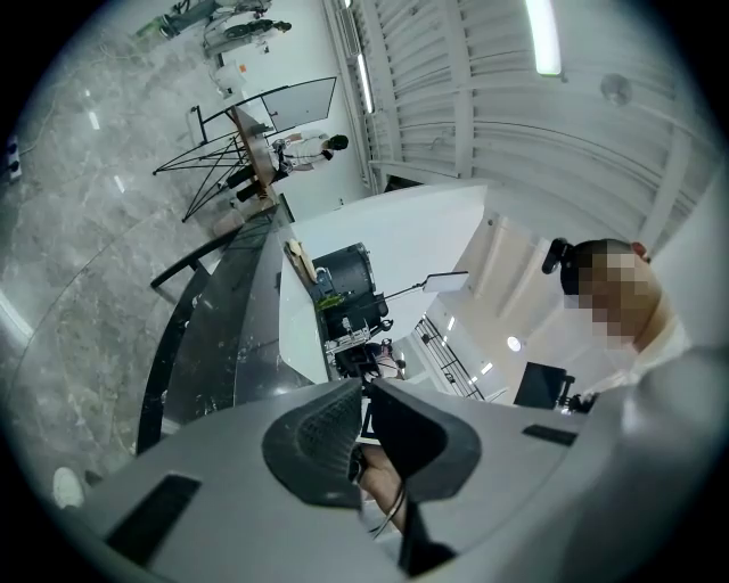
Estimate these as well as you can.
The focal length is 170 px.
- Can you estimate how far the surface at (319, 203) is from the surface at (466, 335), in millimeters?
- Around 7185 millimeters.
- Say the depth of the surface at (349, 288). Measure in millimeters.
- I'd estimate 1858 millimeters.
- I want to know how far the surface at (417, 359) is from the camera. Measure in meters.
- Roughly 6.171 meters from the viewpoint.
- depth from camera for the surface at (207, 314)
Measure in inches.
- The camera is 8.7 inches from the surface at (207, 314).
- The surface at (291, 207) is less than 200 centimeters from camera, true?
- Nope
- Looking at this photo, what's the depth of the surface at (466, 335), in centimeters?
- It's about 637.2 centimeters away.
